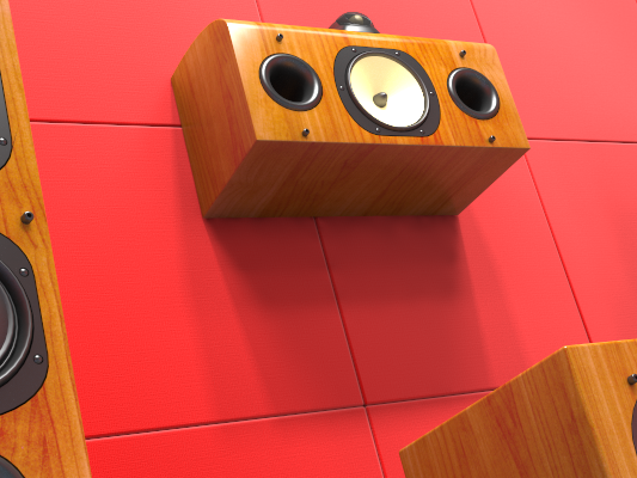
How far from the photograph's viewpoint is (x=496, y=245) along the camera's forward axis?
75.3 inches

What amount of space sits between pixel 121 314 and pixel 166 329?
68mm

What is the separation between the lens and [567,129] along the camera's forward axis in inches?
84.5

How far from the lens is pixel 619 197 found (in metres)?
2.12

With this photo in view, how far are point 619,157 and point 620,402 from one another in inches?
48.6

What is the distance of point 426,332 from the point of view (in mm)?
1754

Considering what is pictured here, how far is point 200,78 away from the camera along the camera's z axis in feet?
5.45

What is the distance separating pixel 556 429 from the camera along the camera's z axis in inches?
41.3

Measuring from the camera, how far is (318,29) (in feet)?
5.42

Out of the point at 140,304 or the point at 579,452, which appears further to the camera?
the point at 140,304

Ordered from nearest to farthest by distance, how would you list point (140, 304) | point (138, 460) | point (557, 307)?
point (138, 460), point (140, 304), point (557, 307)

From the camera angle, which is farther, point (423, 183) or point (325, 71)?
point (423, 183)

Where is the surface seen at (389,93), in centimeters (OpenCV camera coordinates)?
(11, -23, 168)

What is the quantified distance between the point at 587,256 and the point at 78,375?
1011 mm

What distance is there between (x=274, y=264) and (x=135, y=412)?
0.35 metres

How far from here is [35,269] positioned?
93cm

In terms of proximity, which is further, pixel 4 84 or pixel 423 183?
pixel 423 183

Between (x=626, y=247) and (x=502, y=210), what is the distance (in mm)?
291

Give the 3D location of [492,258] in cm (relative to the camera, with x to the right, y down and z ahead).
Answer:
(31, 4, 190)

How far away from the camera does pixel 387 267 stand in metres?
1.78

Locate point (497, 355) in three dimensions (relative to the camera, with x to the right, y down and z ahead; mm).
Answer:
(307, 200, 1796)

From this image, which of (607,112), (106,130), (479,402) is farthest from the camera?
(607,112)

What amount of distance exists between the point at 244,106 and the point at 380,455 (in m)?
0.56
